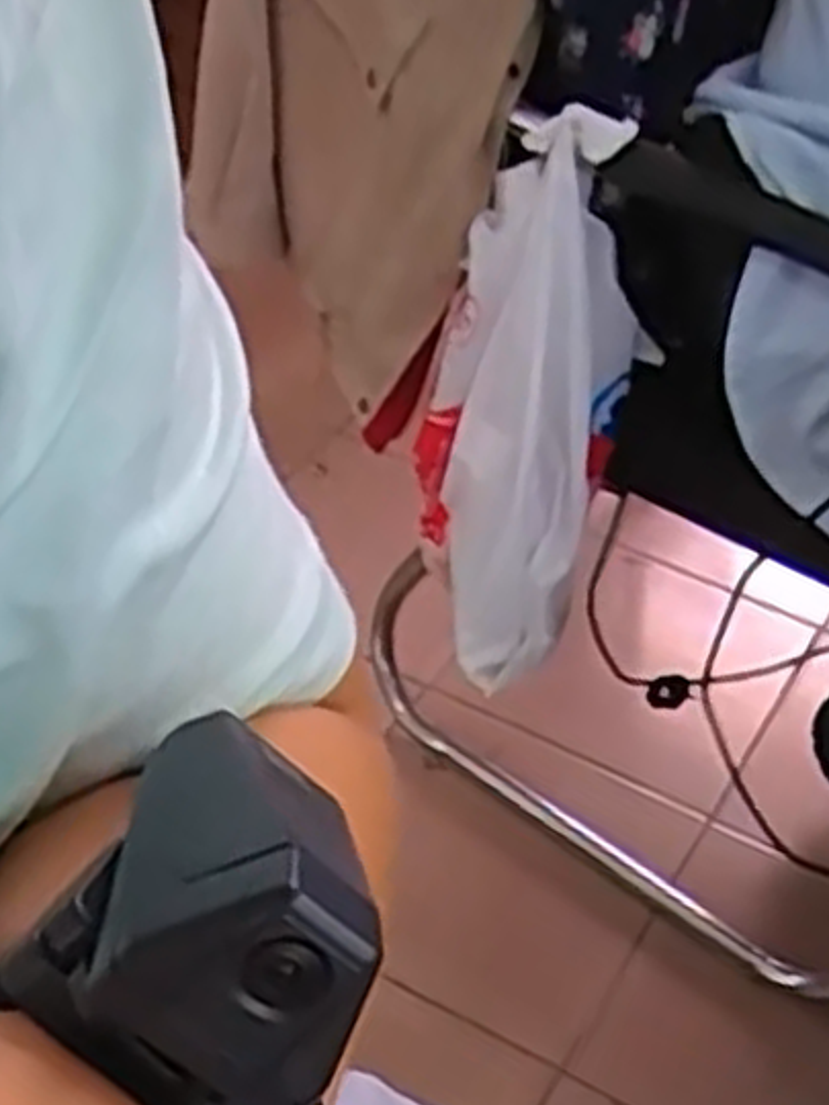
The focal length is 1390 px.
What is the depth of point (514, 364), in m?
0.989
